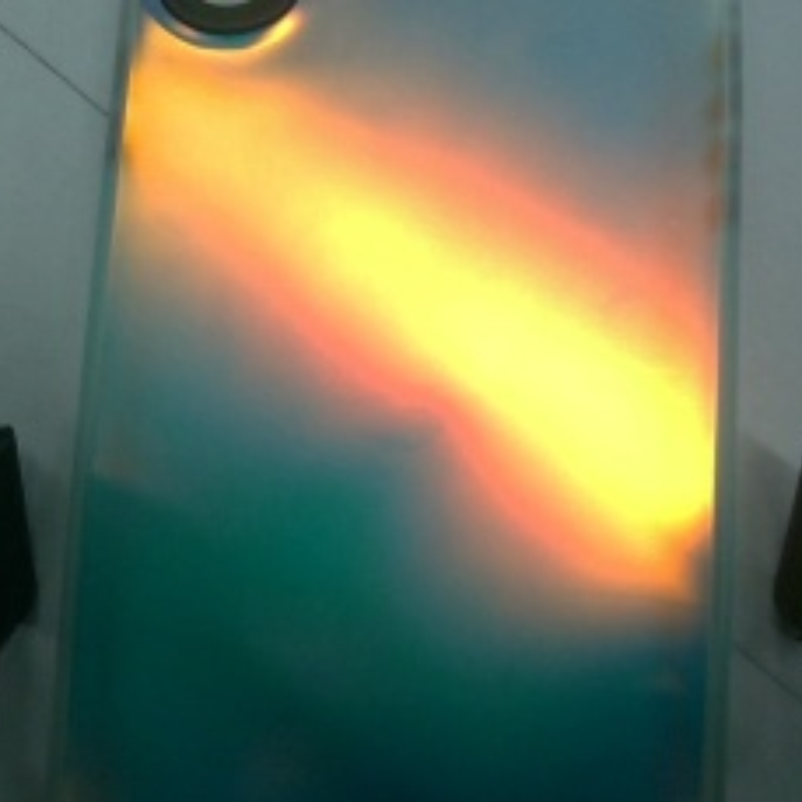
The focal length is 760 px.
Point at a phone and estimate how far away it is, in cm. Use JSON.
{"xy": [415, 436], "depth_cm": 9.5}
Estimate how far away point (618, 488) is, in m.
0.094
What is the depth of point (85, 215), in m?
0.099
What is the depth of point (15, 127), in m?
0.100
